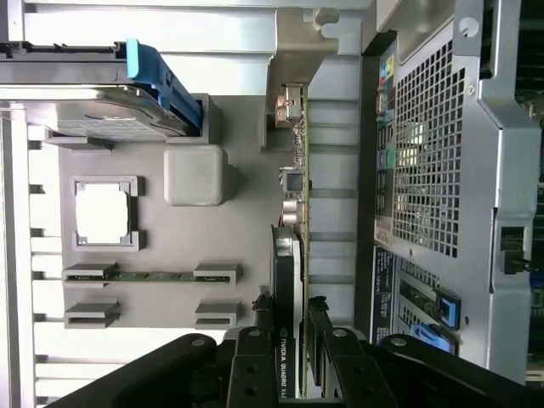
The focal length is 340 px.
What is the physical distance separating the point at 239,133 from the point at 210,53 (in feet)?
0.252

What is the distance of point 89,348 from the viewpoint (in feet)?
1.030

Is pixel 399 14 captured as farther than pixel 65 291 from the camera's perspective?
No

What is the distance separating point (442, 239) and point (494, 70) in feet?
0.277

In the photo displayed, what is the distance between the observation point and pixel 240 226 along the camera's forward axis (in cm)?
30.3

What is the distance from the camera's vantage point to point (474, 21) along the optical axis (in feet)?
0.477

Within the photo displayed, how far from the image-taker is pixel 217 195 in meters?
0.159

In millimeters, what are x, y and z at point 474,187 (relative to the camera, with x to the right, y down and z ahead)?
(91, -9, 149)

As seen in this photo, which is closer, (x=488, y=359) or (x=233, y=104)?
(x=488, y=359)

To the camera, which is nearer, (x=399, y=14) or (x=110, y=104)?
(x=110, y=104)

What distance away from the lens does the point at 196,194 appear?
15.8cm

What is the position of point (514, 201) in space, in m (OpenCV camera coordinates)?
(0.099, -0.003, 0.134)

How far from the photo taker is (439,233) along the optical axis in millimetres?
180

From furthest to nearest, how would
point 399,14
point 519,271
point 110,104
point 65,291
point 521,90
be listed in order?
point 65,291 → point 521,90 → point 399,14 → point 110,104 → point 519,271

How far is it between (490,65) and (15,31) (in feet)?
1.215

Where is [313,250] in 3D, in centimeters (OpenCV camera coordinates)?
(3.9, 3.9, 30.9)

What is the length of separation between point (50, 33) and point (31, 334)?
278mm

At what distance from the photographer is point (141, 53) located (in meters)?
0.137

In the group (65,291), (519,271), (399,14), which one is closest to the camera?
(519,271)

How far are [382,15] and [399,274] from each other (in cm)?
20.0

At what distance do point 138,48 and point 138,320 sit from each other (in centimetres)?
25.0

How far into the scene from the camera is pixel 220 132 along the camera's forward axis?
29.3 centimetres

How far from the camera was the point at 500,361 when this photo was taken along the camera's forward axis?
13.8cm
